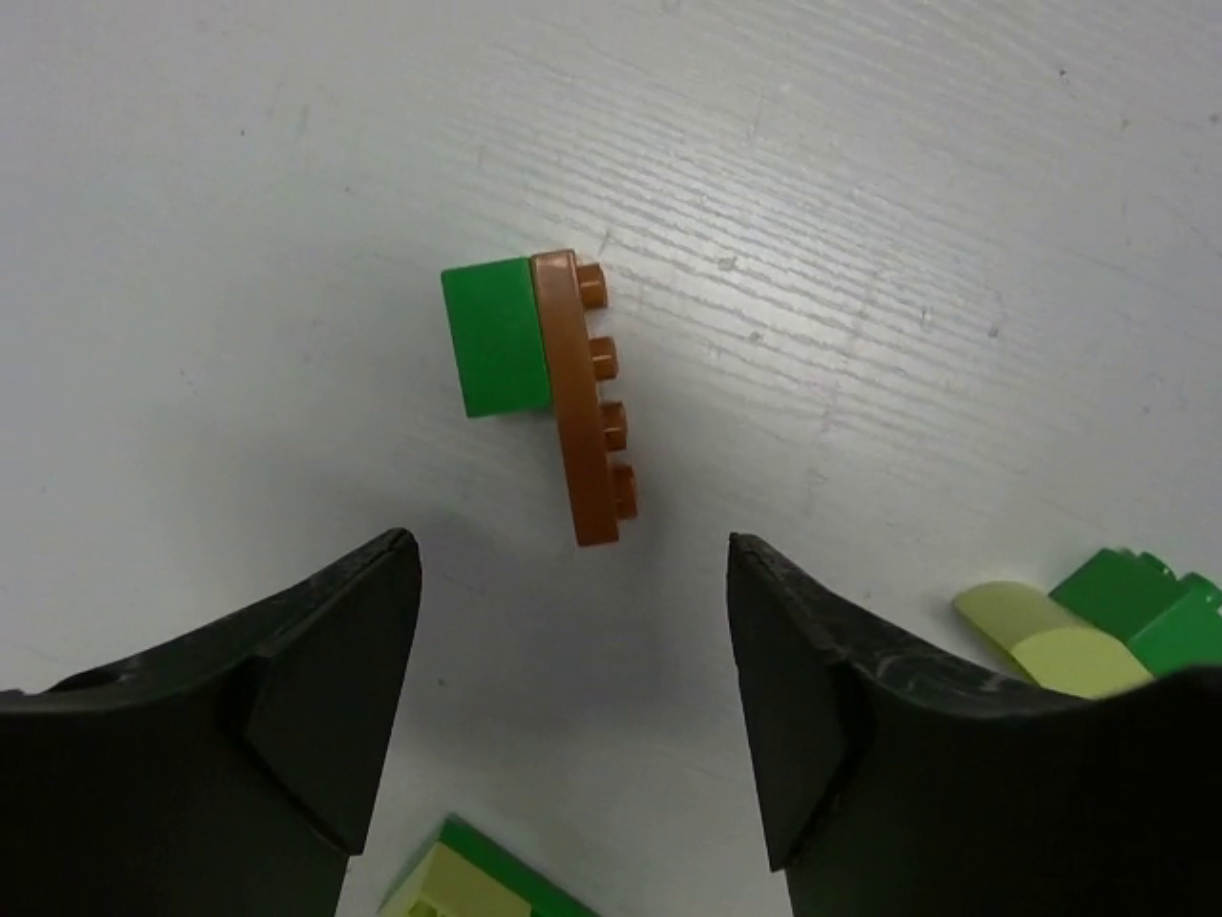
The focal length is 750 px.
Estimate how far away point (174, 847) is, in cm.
6.8
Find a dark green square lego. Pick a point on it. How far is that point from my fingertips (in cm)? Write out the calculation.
Where the fingertips would meet: at (569, 550), depth ≈ 14.9 cm
Dark green square lego: at (489, 297), depth ≈ 15.8 cm
Forward = object depth - fingertip depth = 15.8 - 14.9 = 0.9 cm
Right of the fingertips ≈ -1.7 cm
Down from the fingertips ≈ -5.2 cm
Total distance = √(forward² + right² + down²) = √(0.9² + (-1.7)² + (-5.2)²) = 5.5 cm
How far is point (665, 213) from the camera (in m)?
0.182
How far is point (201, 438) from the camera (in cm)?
19.7
